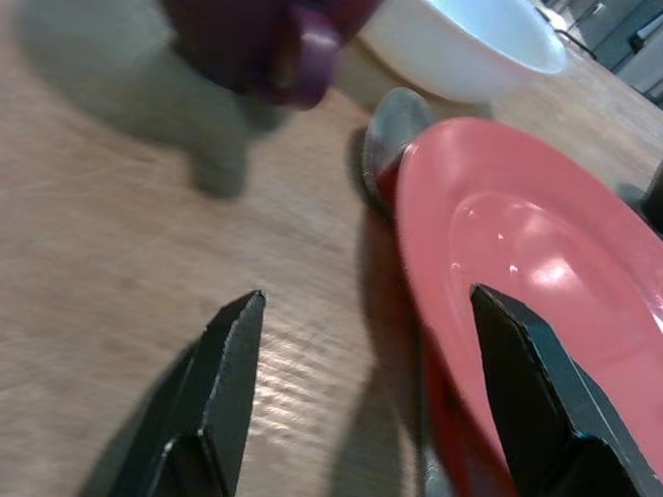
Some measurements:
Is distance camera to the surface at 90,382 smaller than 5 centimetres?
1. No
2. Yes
1. No
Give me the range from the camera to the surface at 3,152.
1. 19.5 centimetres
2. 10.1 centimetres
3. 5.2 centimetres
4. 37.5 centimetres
2. 10.1 centimetres
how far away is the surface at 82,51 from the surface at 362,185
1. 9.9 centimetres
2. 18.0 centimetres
1. 9.9 centimetres
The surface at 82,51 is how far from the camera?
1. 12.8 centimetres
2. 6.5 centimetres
1. 12.8 centimetres
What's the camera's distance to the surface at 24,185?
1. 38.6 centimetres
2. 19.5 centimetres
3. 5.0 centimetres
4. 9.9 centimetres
4. 9.9 centimetres
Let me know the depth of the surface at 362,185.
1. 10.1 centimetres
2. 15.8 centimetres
2. 15.8 centimetres
